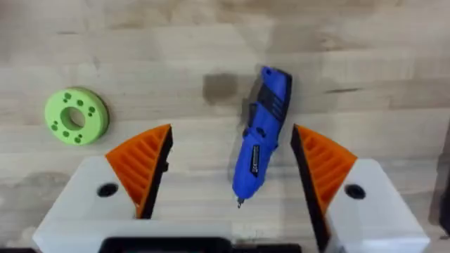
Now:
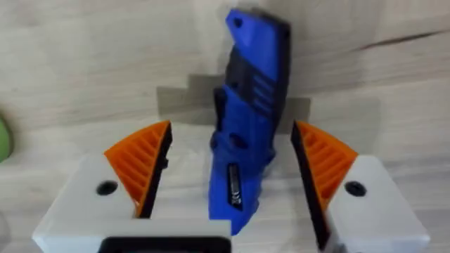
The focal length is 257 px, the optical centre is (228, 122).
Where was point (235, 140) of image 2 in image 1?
[259, 132]
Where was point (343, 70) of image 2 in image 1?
[317, 102]
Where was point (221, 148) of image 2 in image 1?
[250, 136]
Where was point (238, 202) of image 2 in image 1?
[256, 171]
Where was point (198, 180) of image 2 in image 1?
[226, 164]
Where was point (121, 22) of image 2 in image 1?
[204, 64]
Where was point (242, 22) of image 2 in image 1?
[270, 72]
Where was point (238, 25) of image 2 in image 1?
[268, 73]
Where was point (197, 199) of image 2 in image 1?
[223, 178]
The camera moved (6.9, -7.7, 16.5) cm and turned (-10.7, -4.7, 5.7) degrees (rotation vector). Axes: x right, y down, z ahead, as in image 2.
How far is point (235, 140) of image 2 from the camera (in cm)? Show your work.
Match in image 1: (259, 132)
Lens distortion: small
With the camera's turn undone = (259, 132) rotated by (10.7, 4.7, -5.7) degrees = (280, 79)
Shift in y = 79 - 140 = -61 px
Pixels from centre = 79 - 122 = -43 px
Depth = (focal length · move down - pixels from centre · move ahead) / shift = (257 · (-7.7) - (-43) · 16.5) / (-61) = (-1978.9 - (-709.5)) / (-61) = -1269.4 / (-61) = 20.8 cm
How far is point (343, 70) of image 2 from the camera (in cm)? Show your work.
Match in image 1: (317, 102)
Lens distortion: small
With the camera's turn undone = (317, 102) rotated by (10.7, 4.7, -5.7) degrees = (340, 40)
Shift in y = 40 - 70 = -30 px
Pixels from centre = 40 - 122 = -82 px
Depth = (focal length · move down - pixels from centre · move ahead) / shift = (257 · (-7.7) - (-82) · 16.5) / (-30) = (-1978.9 - (-1353)) / (-30) = -625.9 / (-30) = 20.9 cm
